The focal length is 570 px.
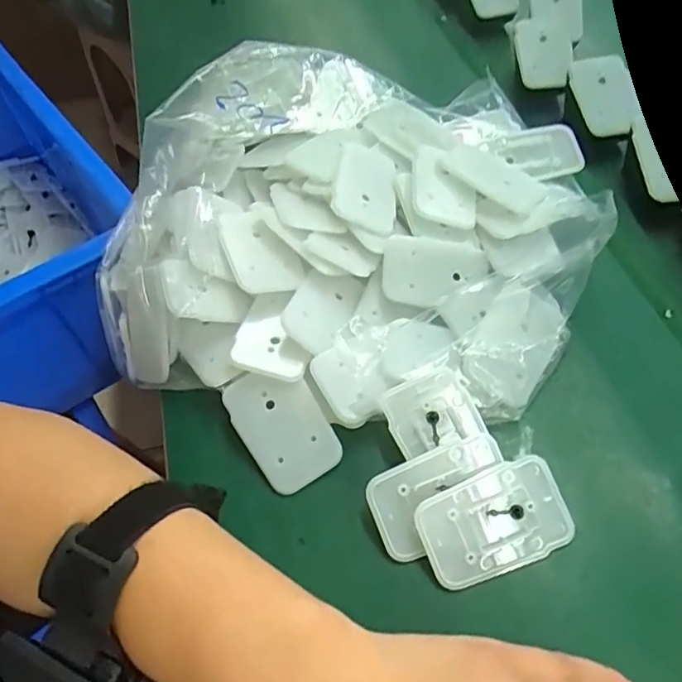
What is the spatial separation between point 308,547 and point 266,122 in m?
0.274

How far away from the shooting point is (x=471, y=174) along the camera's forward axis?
1.203ft

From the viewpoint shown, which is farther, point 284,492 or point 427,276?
point 427,276

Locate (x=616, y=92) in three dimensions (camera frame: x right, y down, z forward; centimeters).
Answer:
(19.4, -17.5, 40.2)

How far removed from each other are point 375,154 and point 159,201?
0.460 ft

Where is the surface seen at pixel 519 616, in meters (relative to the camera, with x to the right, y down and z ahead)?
(0.080, 0.124, 0.258)

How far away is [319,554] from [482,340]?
0.140 metres

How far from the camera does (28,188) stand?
1.896ft

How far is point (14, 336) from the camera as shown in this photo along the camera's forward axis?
1.320 feet

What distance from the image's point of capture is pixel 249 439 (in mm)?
310

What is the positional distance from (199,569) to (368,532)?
0.304ft

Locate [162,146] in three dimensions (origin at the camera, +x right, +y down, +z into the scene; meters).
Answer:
(-0.109, -0.119, 0.348)

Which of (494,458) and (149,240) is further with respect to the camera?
(149,240)

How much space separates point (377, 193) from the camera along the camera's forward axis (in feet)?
1.166

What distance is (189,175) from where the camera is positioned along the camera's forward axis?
37.9 cm

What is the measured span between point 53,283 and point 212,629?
0.887 feet

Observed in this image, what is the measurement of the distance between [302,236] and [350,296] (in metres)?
0.045

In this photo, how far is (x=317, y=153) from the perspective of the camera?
39.2cm

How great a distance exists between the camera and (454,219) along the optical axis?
35.3 centimetres

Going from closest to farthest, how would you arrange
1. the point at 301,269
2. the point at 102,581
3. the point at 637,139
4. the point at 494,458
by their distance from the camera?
the point at 102,581
the point at 494,458
the point at 301,269
the point at 637,139

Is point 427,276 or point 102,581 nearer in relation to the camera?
point 102,581

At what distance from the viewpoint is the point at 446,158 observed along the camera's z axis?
0.369 meters

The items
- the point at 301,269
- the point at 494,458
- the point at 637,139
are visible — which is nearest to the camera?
the point at 494,458
